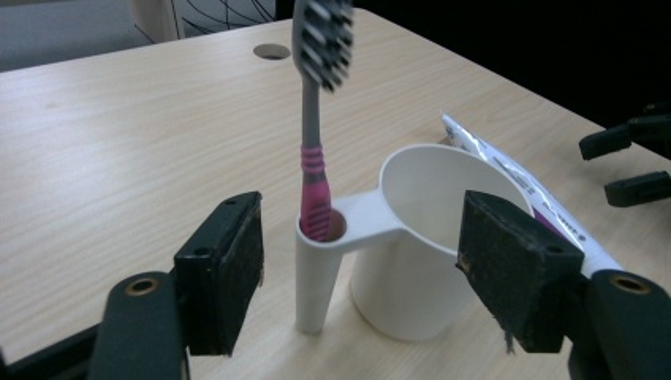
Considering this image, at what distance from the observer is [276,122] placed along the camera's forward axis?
0.35 metres

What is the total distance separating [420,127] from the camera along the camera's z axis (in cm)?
38.3

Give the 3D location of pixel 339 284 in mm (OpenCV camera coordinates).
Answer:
(2, 63, 232)

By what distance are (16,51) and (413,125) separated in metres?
2.06

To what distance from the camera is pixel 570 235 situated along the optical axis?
10.09 inches

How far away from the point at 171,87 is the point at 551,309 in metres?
0.40

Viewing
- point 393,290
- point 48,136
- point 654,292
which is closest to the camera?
point 654,292

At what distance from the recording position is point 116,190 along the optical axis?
0.26 m

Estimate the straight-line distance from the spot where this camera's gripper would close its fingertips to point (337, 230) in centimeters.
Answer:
3.8

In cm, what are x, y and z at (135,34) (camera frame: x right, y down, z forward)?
(-110.7, -86.3, 188.2)

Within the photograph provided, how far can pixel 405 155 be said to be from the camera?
0.19 metres

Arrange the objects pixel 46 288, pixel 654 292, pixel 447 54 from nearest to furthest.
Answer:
pixel 654 292, pixel 46 288, pixel 447 54

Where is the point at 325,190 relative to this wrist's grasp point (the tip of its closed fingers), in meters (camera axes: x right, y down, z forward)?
(-0.014, -0.007, 0.018)

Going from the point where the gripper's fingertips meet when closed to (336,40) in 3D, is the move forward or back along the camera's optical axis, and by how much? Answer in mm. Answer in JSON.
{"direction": "back", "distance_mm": 25}

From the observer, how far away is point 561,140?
16.10 inches

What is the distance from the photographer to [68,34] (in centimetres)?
177.1

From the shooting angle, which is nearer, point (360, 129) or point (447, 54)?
point (360, 129)

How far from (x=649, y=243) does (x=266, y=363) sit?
34.3 centimetres

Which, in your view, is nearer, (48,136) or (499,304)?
(499,304)

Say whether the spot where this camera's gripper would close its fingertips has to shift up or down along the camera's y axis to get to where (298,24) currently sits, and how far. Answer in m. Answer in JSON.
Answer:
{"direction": "up", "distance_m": 0.053}

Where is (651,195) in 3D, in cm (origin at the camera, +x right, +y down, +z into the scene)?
(25.2, 0.4, 27.3)

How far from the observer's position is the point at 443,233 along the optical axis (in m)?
0.22

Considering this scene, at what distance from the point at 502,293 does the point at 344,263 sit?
0.17 metres

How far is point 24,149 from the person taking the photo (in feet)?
0.91

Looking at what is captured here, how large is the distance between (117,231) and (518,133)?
0.42m

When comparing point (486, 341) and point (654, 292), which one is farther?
point (486, 341)

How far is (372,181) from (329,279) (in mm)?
162
